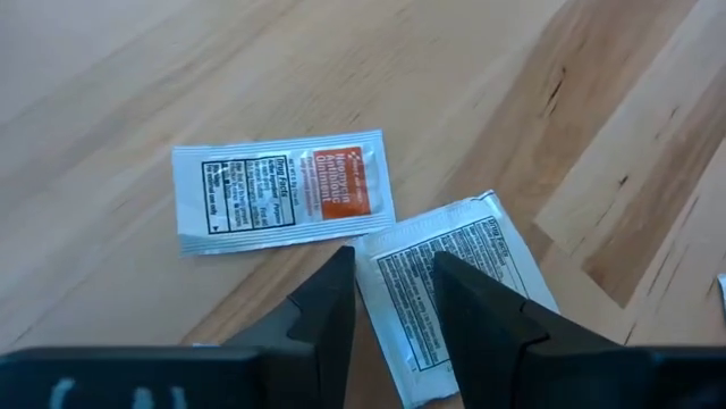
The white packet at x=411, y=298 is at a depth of 10.2 cm.
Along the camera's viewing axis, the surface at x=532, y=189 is 11.7 cm out.
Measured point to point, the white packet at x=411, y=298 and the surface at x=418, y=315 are 0.5 cm apart.
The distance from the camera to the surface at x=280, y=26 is 10.7 cm.
